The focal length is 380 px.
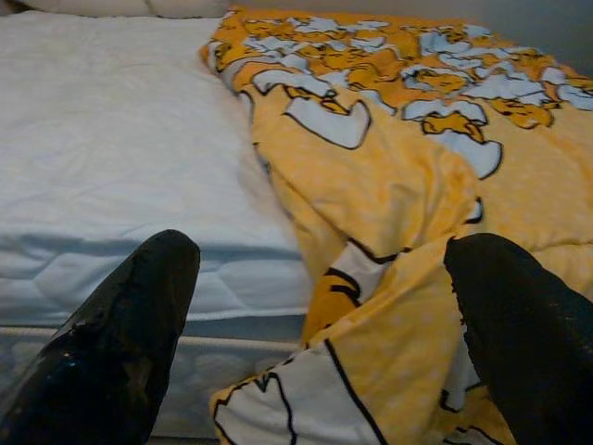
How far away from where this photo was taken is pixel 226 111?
2.116 feet

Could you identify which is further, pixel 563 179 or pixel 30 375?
pixel 563 179

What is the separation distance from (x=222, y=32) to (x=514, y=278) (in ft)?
3.744

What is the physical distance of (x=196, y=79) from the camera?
776 mm

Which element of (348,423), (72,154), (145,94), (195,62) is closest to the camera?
(348,423)

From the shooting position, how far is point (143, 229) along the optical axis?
15.96 inches

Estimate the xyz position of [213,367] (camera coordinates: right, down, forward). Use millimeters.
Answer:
(-94, 165, 423)

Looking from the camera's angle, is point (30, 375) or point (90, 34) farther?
point (90, 34)

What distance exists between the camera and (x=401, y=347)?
0.332 meters

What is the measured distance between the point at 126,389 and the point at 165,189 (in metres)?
0.428

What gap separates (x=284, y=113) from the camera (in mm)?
503

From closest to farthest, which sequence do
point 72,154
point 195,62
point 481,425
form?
point 481,425 < point 72,154 < point 195,62

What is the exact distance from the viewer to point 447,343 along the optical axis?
33.7 cm

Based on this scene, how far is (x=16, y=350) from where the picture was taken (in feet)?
1.389

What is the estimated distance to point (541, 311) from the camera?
0.218 ft

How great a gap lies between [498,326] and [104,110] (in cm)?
70.8

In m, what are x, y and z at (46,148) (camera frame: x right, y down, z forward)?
(-0.357, -0.103, 0.534)

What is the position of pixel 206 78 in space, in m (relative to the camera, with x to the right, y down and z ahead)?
(-0.189, -0.297, 0.782)

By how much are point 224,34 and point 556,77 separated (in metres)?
0.825

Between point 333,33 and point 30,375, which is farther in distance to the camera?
point 333,33

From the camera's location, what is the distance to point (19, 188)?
0.459 metres

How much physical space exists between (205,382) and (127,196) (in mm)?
239

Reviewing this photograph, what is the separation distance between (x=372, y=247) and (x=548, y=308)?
27.7cm
